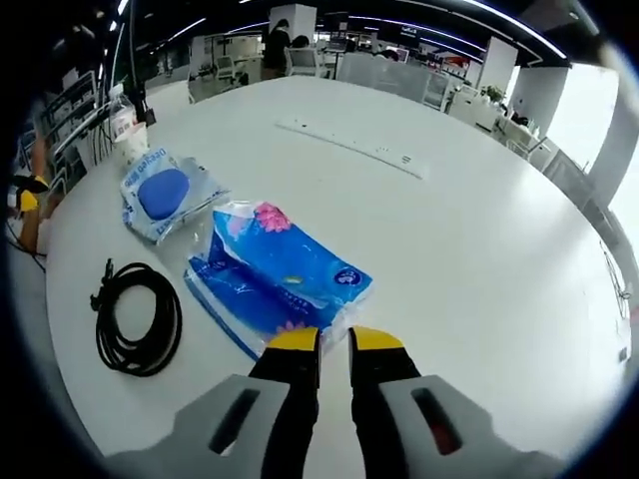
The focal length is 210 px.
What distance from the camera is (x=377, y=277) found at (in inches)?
7.19

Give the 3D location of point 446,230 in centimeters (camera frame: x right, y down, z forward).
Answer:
(14.2, -0.3, 23.1)

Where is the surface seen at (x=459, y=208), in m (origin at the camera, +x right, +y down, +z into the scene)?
(0.187, -0.036, 0.263)

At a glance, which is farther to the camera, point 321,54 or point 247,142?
point 321,54

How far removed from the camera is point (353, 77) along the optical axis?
825 mm

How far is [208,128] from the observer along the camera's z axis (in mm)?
374

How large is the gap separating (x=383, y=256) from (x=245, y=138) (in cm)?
31.8

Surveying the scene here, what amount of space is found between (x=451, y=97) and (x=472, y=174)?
268.9 cm

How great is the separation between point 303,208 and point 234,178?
0.371 ft

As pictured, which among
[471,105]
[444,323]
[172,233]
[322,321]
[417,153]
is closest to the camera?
[322,321]

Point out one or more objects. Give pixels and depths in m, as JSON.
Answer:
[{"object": "tissue pack", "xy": [277, 278], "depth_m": 0.141}, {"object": "long white power strip", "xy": [351, 146], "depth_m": 0.338}]

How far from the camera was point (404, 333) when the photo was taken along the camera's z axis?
150mm

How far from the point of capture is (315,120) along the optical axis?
408 millimetres

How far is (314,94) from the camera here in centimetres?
57.8

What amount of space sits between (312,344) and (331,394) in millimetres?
71

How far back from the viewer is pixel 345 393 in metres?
0.117

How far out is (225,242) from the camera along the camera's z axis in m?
0.152

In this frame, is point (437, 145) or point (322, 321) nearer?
point (322, 321)
